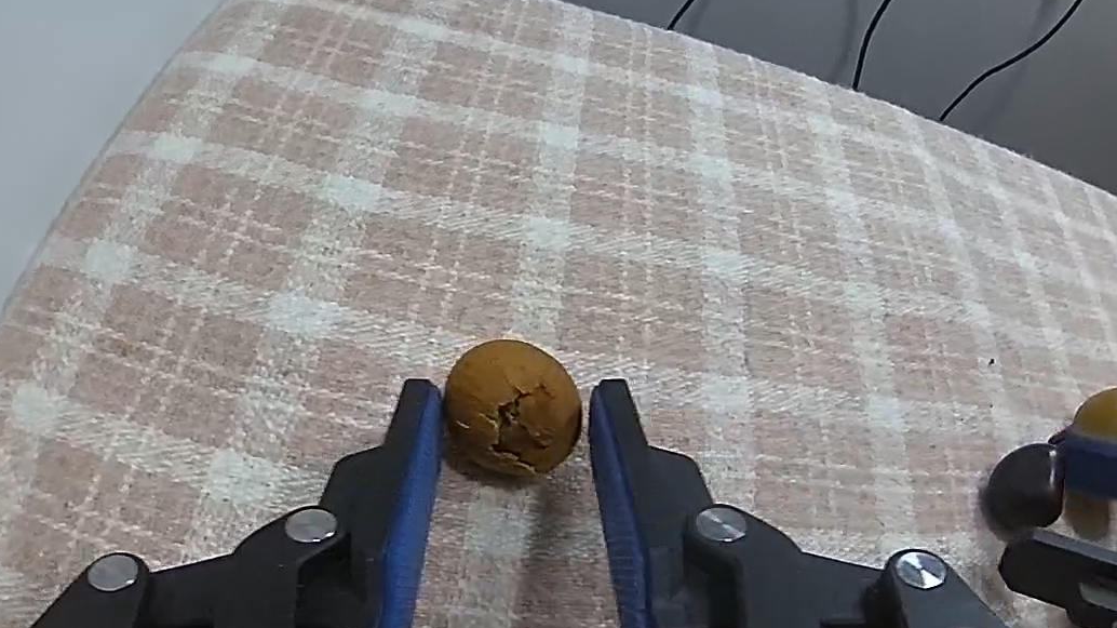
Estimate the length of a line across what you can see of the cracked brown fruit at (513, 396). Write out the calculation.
True size ≈ 2.5 cm
Edges: (501, 474), (523, 341)
Size in the image = √((523 - 501)² + (474 - 341)²) = 135 px
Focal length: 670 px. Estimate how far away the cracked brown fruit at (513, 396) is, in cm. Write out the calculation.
Depth = focal length · true size / size in the image = 670 · 2.5 / 135 = 12.4 cm
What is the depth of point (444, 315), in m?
0.149
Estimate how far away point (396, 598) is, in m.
0.072
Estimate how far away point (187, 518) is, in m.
0.106
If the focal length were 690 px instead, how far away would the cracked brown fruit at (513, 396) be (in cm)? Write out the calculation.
Depth = focal length · true size / size in the image = 690 · 2.5 / 135 = 12.8 cm
